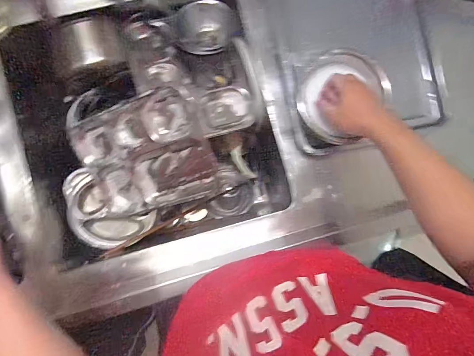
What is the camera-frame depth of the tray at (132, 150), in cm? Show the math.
Edges: (72, 148), (212, 148)
Physical size parallel to the image plane ≈ 29.9 cm
Apparent size = 212 − 72 = 140 px
Focal length ≈ 320 px
Depth = focal length × physical size ÷ apparent size = 320 × 29.9 ÷ 140 = 68.3 cm
